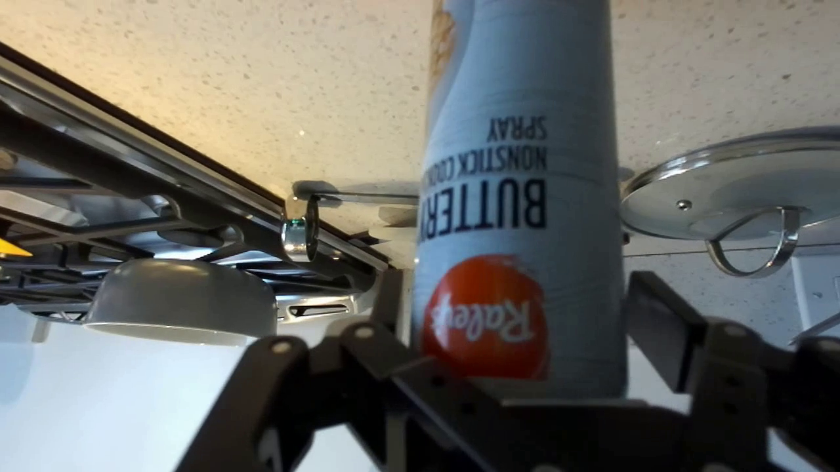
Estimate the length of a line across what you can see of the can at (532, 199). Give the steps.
Real span ≈ 5.1 cm
Opposite edges: (420, 199), (617, 199)
Apparent span = 617 − 420 = 197 px
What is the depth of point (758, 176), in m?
0.30
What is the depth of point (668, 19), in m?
0.20
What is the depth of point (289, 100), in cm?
26.7
